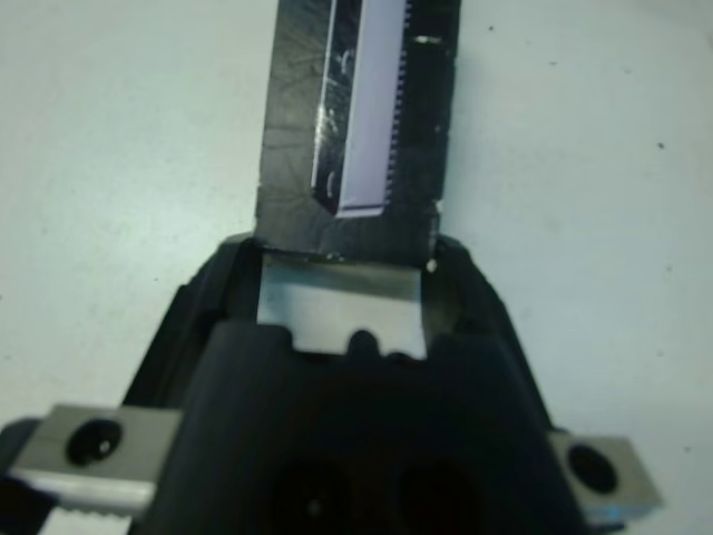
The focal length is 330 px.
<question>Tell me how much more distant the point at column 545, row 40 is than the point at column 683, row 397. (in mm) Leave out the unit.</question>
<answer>26</answer>
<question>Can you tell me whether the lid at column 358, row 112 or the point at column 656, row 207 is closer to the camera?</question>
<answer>lid at column 358, row 112</answer>
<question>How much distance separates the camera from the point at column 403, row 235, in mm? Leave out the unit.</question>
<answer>95</answer>
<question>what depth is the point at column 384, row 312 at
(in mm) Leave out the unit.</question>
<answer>125</answer>
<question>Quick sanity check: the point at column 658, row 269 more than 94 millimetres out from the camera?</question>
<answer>Yes</answer>
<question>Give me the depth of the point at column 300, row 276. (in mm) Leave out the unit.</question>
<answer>126</answer>
